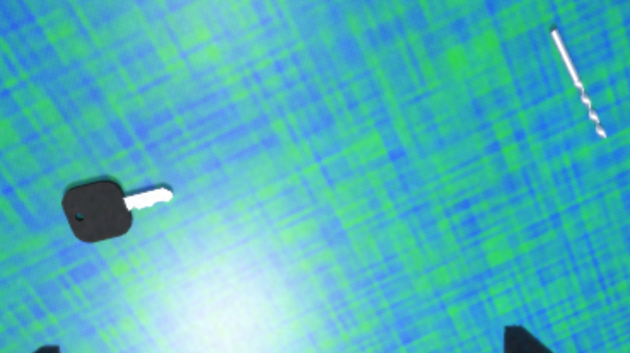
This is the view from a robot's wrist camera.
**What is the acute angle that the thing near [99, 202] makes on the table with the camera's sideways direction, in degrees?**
13°

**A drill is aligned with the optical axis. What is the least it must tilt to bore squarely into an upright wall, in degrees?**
70°

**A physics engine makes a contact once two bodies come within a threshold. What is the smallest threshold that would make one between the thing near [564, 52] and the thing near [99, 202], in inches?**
7.4 inches

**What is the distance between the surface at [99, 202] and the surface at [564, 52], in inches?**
8.8 inches

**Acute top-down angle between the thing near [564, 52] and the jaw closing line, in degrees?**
60°

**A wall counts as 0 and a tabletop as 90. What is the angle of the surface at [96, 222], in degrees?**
90°

